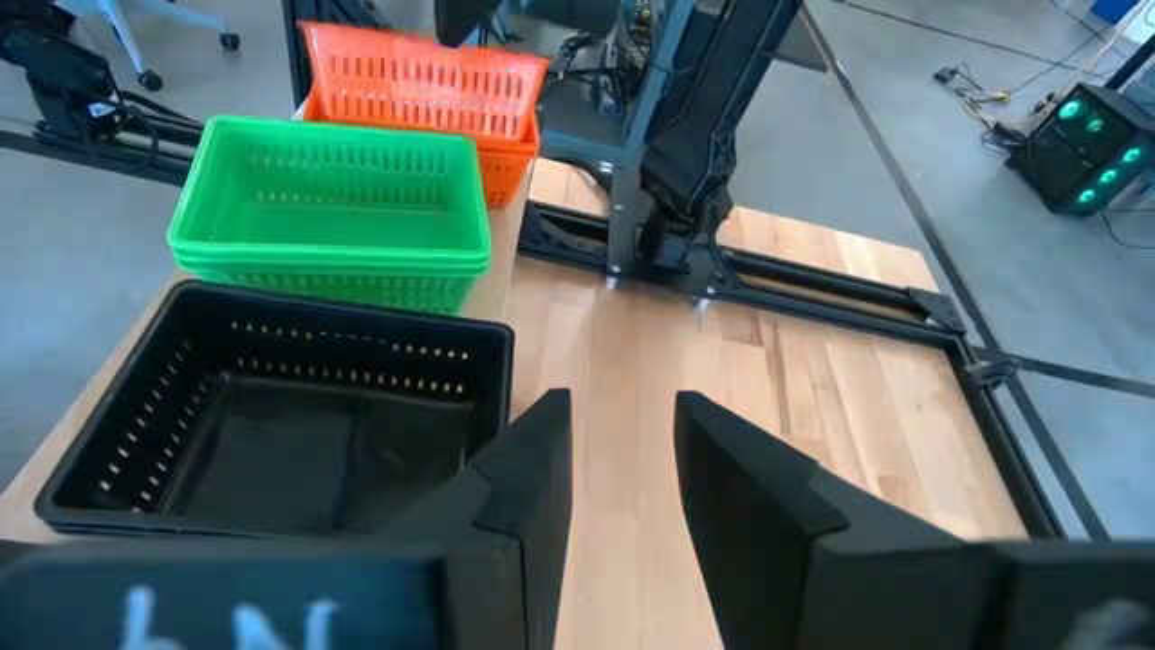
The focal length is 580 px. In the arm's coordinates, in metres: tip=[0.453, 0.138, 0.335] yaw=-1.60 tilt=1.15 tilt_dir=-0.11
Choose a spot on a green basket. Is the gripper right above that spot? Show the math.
Green basket: pixel (334, 188)
Spot straight below the gripper: below the image
Offset right in the image ≈ -0.142 m
Offset up in the image ≈ 0.257 m
Image right, in the arm's axes = (cos(yaw), sin(yaw)) = (cos(-1.60), sin(-1.60)) = (-0.029, -1.000)
Image up, in the arm's axes = (-sin(yaw), cos(yaw)) = (1.000, -0.029)
Move = offset right × image right + offset up × image up = -0.142 × (-0.029, -1.000) + 0.257 × (1.000, -0.029) = (0.261, 0.135) m
New position = tip + move = (0.453, 0.138) + (0.261, 0.135) = (0.714, 0.273) m
Length of the move = √(0.261² + 0.135²) = 0.294 m
Lined up (within 0.02 m)? 0.294 ≥ 0.02, so no
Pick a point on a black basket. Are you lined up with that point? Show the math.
Black basket: pixel (273, 416)
Spot straight below the gripper: below the image
Offset right in the image ≈ -0.131 m
Offset up in the image ≈ 0.105 m
Image right, in the arm's axes = (cos(yaw), sin(yaw)) = (cos(-1.60), sin(-1.60)) = (-0.029, -1.000)
Image up, in the arm's axes = (-sin(yaw), cos(yaw)) = (1.000, -0.029)
Move = offset right × image right + offset up × image up = -0.131 × (-0.029, -1.000) + 0.105 × (1.000, -0.029) = (0.109, 0.128) m
New position = tip + move = (0.453, 0.138) + (0.109, 0.128) = (0.562, 0.266) m
Length of the move = √(0.109² + 0.128²) = 0.168 m
Lined up (within 0.02 m)? 0.168 ≥ 0.02, so no
